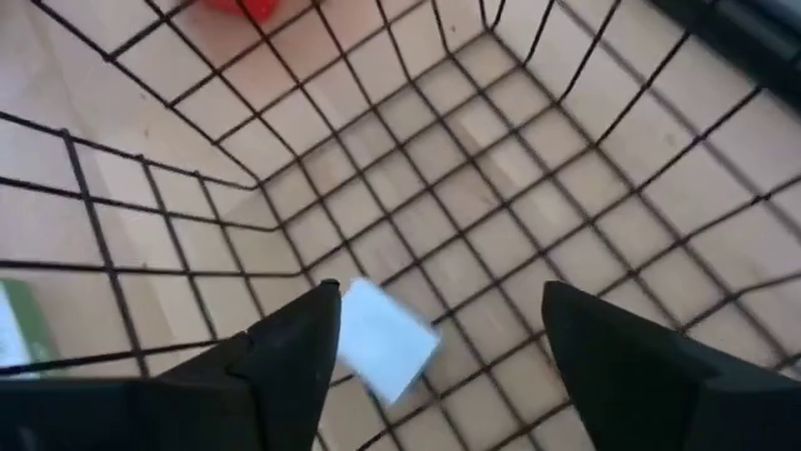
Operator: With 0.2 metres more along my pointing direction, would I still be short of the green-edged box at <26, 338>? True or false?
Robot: false
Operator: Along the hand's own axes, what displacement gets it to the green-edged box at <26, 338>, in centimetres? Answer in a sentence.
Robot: The fingertips will meet the green-edged box at <26, 338> after a gripper-frame move of 21.4 centimetres to the left, 7.8 centimetres down and 8.7 centimetres forward.
